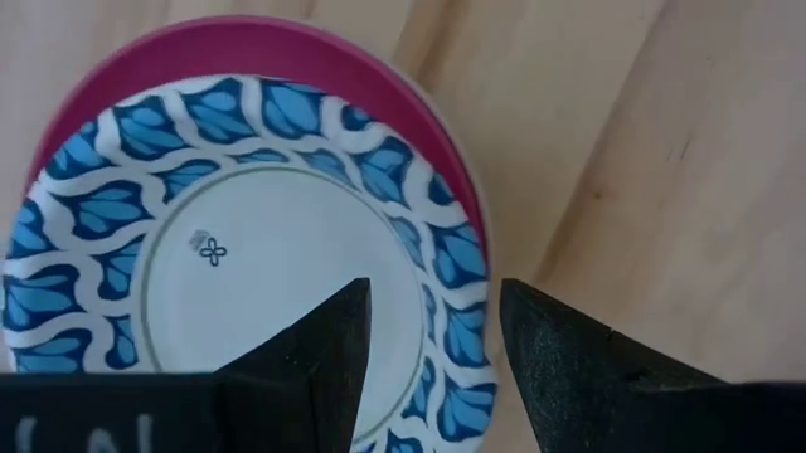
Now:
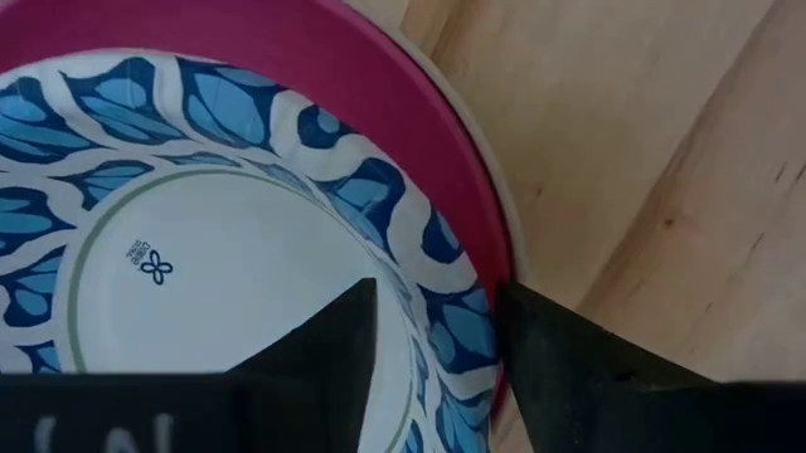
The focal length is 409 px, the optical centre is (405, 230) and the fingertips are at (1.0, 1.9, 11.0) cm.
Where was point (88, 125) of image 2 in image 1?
[189, 128]
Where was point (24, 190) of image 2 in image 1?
[128, 183]
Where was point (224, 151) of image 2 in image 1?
[281, 145]
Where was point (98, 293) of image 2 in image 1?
[165, 275]
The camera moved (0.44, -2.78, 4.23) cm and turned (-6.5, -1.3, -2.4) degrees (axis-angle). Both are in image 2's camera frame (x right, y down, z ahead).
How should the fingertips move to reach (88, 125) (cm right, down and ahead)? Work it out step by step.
Same point in image 1: (189, 128)
Lens distortion: small
Without the rotation = (189, 128) rotated by (6.5, 1.3, 2.4) degrees = (199, 69)
Parallax in x = 199 - 88 = 111 px
Pixels from centre = 199 - 405 = -206 px
Depth = (focal length * move right - pixels from centre * move ahead) / parallax = (409 * 0.44 - (-206) * 4.23) / 111 = (179.96 - (-871.38)) / 111 = 1051.34 / 111 = 9.5 cm
Right of the camera = (x - centre x) * depth / focal length = (88 - 405) * 9.5 / 409 = -7.4 cm
Down from the camera = (y - centre y) * depth / focal length = (125 - 230) * 9.5 / 409 = -2.4 cm
From the fingertips = (right, down, depth) - fingertips = (-7.4, -2.4, 9.5) - (1.0, 1.9, 11.0) = (-8.4, -4.3, -1.5) cm
If I closed now, would that point be between the fingertips? no
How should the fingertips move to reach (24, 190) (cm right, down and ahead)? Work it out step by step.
Same point in image 1: (128, 183)
Lens distortion: small
Without the rotation = (128, 183) rotated by (6.5, 1.3, 2.4) degrees = (139, 125)
Parallax in x = 139 - 24 = 115 px
Pixels from centre = 139 - 405 = -266 px
Depth = (focal length * move right - pixels from centre * move ahead) / parallax = (409 * 0.44 - (-266) * 4.23) / 115 = (179.96 - (-1125.18)) / 115 = 1305.14 / 115 = 11.3 cm
Right of the camera ≈ -10.7 cm
Down from the camera ≈ -1.1 cm
From the fingertips = (right, down, depth) - fingertips = (-10.7, -1.1, 11.3) - (1.0, 1.9, 11.0) = (-11.7, -3.0, 0.3) cm
If I closed now, would that point be between the fingertips? no
